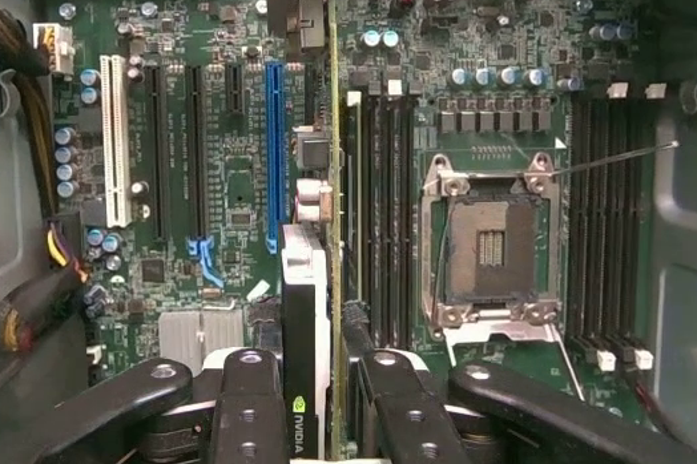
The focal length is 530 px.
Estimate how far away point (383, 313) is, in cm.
28.2
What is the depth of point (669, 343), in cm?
27.8
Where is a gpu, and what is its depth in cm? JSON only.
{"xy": [305, 355], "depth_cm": 12.5}
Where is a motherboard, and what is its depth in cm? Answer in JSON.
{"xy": [184, 275], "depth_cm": 28.0}
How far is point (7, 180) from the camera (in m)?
0.239
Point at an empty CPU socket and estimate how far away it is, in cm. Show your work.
Pixel: (492, 250)
Opposite edges: (422, 245), (559, 245)
Size in pixels = 559 - 422 = 137 px
Actual size ≈ 7.7 cm
Distance from the camera = focal length · actual size / size in pixels = 530 · 7.7 / 137 = 29.8 cm
